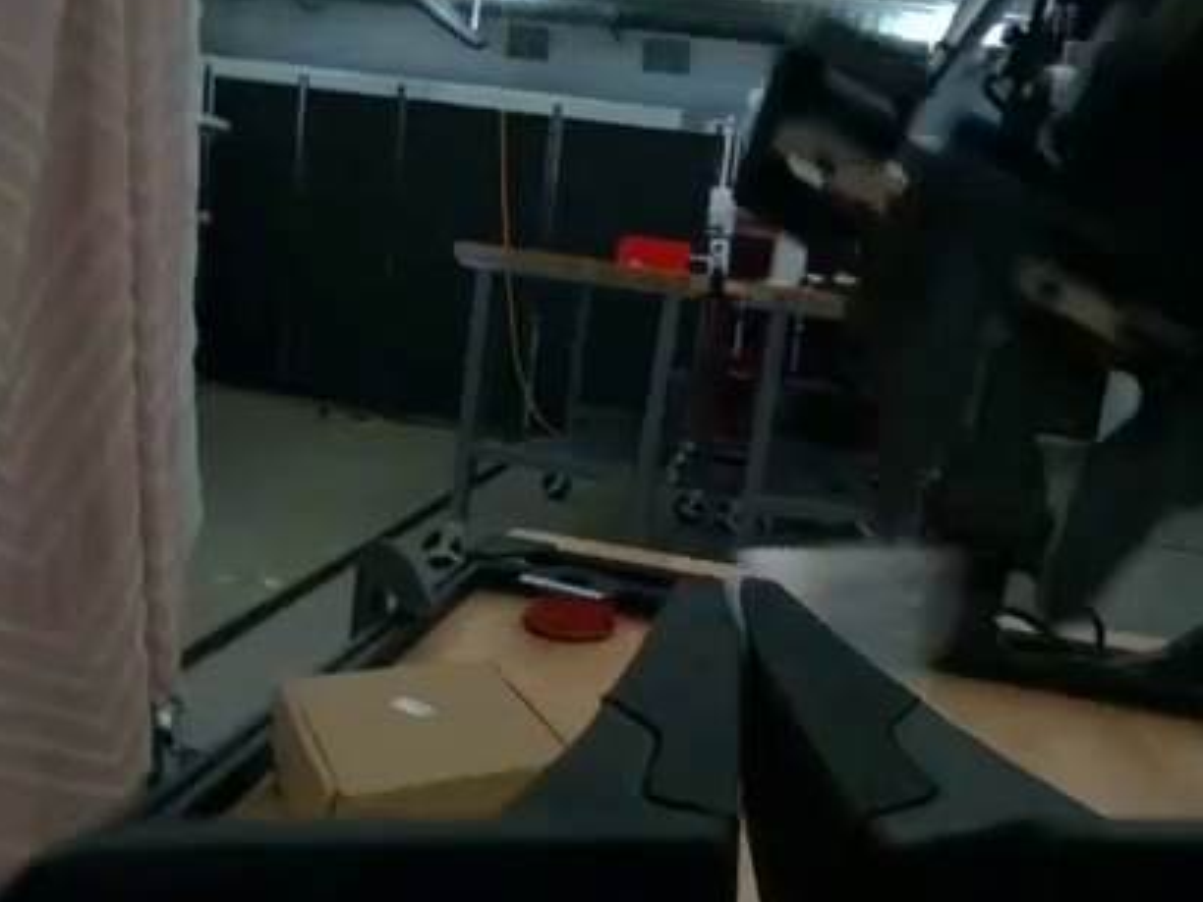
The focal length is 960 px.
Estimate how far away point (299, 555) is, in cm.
289.4
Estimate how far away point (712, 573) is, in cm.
80.0
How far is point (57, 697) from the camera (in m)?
1.141
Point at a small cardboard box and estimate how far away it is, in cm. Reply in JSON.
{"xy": [411, 744], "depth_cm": 38.5}
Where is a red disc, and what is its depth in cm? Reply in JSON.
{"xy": [561, 617], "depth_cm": 65.8}
